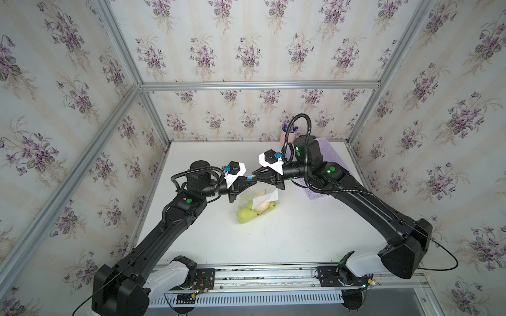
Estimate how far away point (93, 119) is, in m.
0.70
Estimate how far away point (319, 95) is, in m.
1.05
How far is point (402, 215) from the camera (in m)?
0.44
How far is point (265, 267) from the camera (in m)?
0.79
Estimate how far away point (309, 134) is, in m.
0.49
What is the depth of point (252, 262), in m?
0.79
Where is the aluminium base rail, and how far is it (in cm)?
(207, 280), 73.2 cm
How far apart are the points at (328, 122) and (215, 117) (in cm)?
68.3
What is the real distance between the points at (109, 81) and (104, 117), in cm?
14.9
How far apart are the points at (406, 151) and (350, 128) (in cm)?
40.2
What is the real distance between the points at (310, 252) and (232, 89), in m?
0.87
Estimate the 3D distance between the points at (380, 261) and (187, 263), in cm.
58.1
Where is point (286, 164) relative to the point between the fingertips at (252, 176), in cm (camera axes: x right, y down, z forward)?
10.2, -4.3, -6.4
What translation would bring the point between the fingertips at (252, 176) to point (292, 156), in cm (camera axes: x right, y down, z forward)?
12.5, -6.5, -4.2
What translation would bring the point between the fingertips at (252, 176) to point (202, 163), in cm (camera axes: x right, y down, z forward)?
-14.7, -4.6, -6.7
